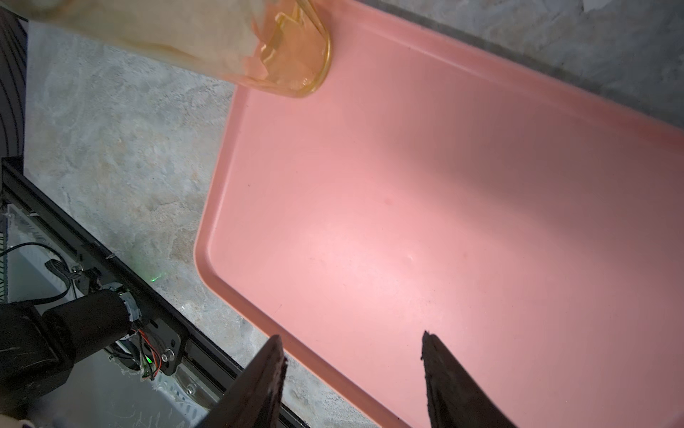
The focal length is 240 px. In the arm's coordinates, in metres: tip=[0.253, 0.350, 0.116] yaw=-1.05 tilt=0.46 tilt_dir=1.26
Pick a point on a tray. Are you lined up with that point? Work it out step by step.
Tray: at (444, 184)
Going straight down, the gripper lands at: (390, 262)
Error right in the picture ≈ 0.037 m
Error up in the picture ≈ 0.059 m
Picture right, in the arm's axes = (cos(yaw), sin(yaw)) = (cos(-1.05), sin(-1.05)) = (0.498, -0.867)
Picture up, in the arm's axes = (-sin(yaw), cos(yaw)) = (0.867, 0.498)
Move = error right × picture right + error up × picture up = 0.037 × (0.498, -0.867) + 0.059 × (0.867, 0.498) = (0.070, -0.003) m
Goal = tip + move = (0.253, 0.350) + (0.070, -0.003) = (0.323, 0.347) m
Distance to move = √(0.070² + (-0.003)²) = 0.070 m
Lined up (within 0.02 m)? 0.070 ≥ 0.02, so no
